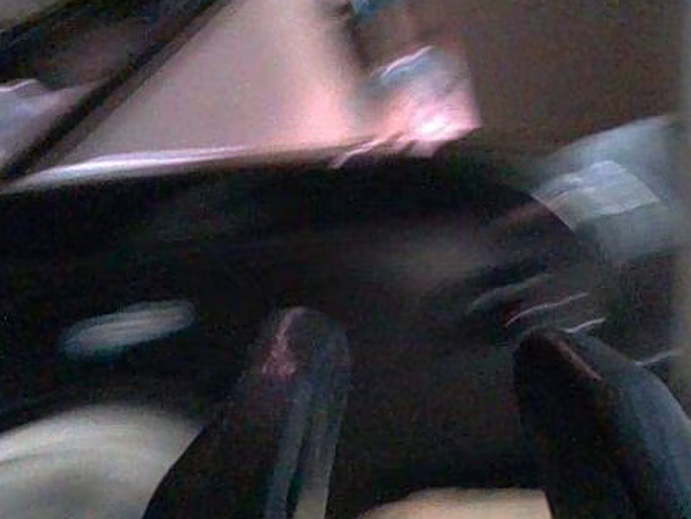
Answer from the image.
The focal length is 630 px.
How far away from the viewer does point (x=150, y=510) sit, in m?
0.063 m.
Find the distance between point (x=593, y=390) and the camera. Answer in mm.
73 mm.
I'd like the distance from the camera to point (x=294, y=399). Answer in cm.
7.2 cm.
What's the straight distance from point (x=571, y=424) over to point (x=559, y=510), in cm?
1.3 cm.
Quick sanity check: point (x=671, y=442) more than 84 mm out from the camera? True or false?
False.
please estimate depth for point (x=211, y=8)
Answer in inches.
37.9 in.
